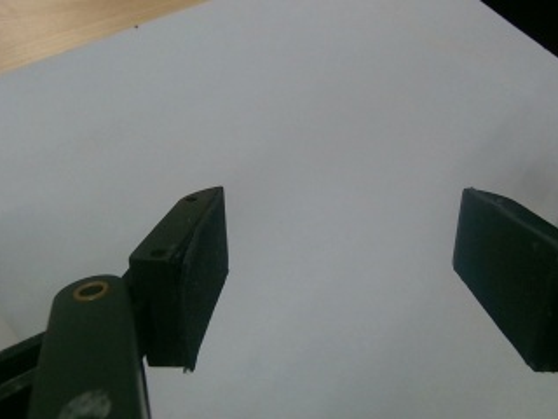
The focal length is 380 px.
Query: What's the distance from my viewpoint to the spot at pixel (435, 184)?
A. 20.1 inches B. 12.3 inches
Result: B
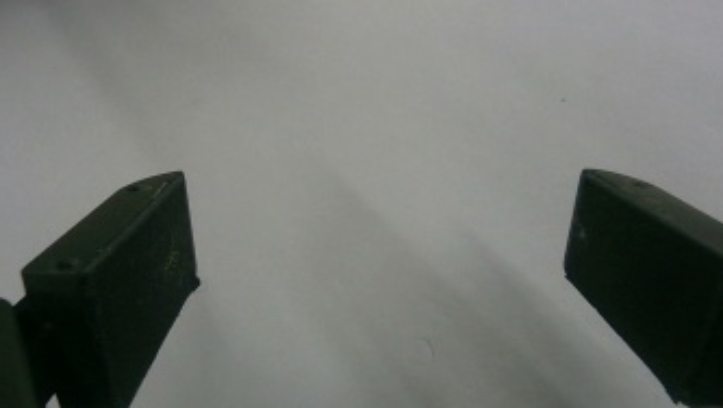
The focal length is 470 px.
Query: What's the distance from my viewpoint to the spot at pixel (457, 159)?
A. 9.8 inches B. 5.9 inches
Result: B
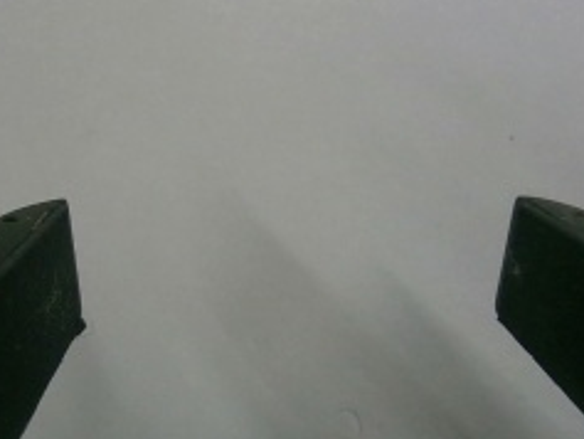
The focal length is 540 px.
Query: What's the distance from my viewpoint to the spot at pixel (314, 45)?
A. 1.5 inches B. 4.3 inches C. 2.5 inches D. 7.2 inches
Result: D
